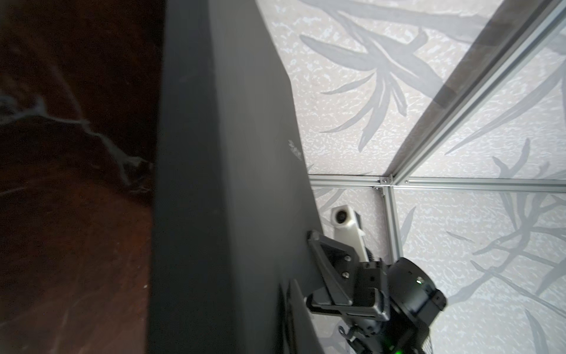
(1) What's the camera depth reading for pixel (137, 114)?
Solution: 0.125 m
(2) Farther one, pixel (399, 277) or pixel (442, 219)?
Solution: Pixel (442, 219)
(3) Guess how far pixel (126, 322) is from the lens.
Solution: 0.117 m
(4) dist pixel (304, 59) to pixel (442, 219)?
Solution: 0.645 m
